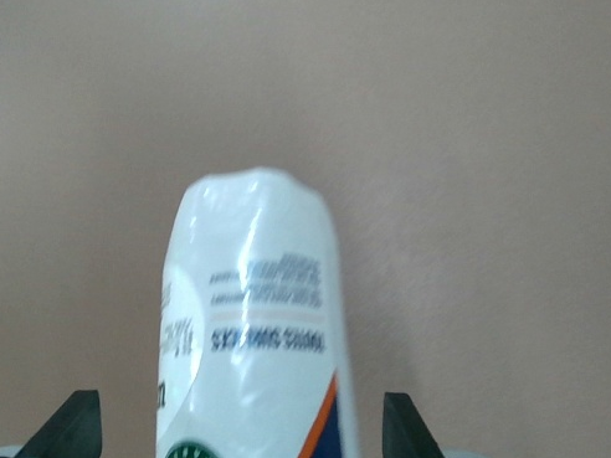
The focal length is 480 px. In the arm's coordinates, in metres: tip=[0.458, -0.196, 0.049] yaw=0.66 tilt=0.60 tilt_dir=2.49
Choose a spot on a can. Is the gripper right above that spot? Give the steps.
Can: pixel (256, 345)
Spot straight below the gripper: (241, 420)
Gap right in the image ~ 0.010 m
Gap up in the image ~ 0.019 m
Image right, in the arm's axes = (cos(yaw), sin(yaw)) = (cos(0.66), sin(0.66)) = (0.790, 0.613)
Image up, in the arm's axes = (-sin(yaw), cos(yaw)) = (-0.613, 0.790)
Move = gap right * image right + gap up * image up = 0.010 * (0.790, 0.613) + 0.019 * (-0.613, 0.790) = (-0.004, 0.021) m
Target = tip + move = (0.458, -0.196) + (-0.004, 0.021) = (0.454, -0.175) m
Length of the move = sqrt((-0.004)**2 + 0.021**2) = 0.021 m
Lined up (within 0.02 m)? 0.021 >= 0.02, so no
